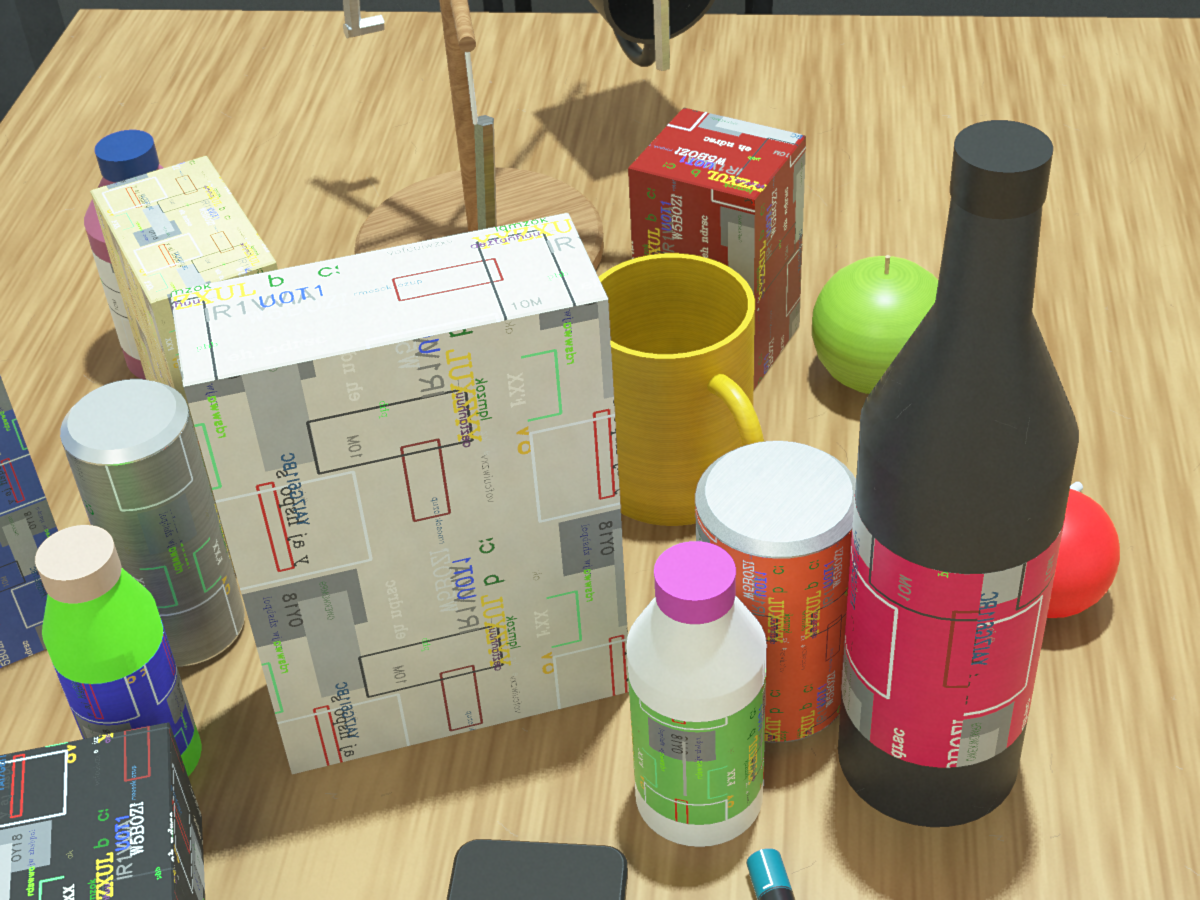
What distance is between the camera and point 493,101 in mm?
1145

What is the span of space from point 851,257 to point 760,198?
0.576ft

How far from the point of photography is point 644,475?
2.684ft

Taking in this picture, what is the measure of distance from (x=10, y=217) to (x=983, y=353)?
72.1cm

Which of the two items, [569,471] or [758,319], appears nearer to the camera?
[569,471]

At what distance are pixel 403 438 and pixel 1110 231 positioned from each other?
1.765 ft

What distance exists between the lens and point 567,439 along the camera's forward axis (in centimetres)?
65.3

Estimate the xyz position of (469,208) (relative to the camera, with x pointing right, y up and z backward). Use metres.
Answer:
(-0.076, 0.140, -0.989)

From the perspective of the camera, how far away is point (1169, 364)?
0.908 metres

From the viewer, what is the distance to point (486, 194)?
80.8cm

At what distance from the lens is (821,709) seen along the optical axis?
0.724m

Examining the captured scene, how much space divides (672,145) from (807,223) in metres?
0.181

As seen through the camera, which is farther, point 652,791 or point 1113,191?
point 1113,191

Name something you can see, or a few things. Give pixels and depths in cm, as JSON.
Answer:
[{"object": "box", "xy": [728, 211], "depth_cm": 83.8}, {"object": "can", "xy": [787, 569], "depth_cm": 65.9}]

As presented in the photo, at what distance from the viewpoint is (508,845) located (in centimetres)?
69.4

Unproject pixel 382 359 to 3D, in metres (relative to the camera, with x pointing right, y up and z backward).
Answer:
(-0.077, 0.032, -0.605)

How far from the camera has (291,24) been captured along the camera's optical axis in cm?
123.9
